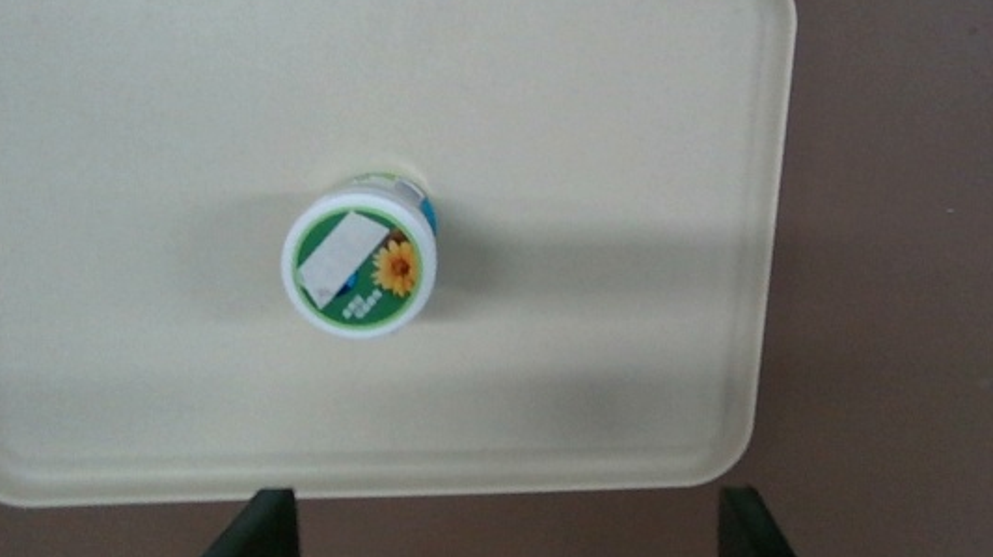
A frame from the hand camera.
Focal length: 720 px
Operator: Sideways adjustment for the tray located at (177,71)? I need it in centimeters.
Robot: left 15.7 centimeters
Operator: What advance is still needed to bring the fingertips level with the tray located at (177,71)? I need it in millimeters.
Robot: around 171 millimeters
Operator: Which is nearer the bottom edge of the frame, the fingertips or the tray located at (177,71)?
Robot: the fingertips
